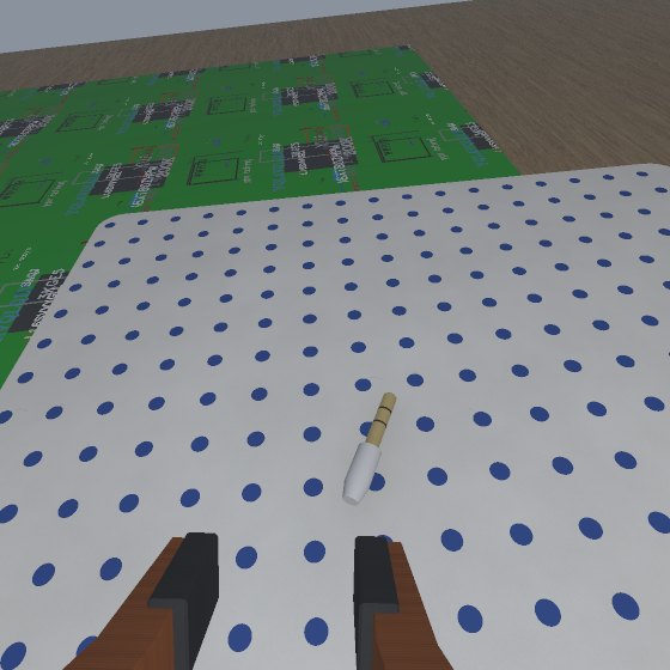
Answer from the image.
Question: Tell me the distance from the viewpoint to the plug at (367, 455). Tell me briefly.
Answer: The distance between the lens and the plug at (367, 455) is 186 millimetres.

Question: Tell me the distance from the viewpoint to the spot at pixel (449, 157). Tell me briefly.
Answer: The distance between the lens and the spot at pixel (449, 157) is 398 millimetres.

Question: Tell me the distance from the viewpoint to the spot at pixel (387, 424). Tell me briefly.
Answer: The distance between the lens and the spot at pixel (387, 424) is 202 millimetres.

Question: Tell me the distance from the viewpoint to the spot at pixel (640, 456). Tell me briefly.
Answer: The distance between the lens and the spot at pixel (640, 456) is 188 millimetres.

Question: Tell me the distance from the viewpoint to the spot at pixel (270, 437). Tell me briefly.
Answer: The distance between the lens and the spot at pixel (270, 437) is 208 millimetres.

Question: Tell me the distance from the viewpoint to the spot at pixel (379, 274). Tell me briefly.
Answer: The distance between the lens and the spot at pixel (379, 274) is 286 millimetres.

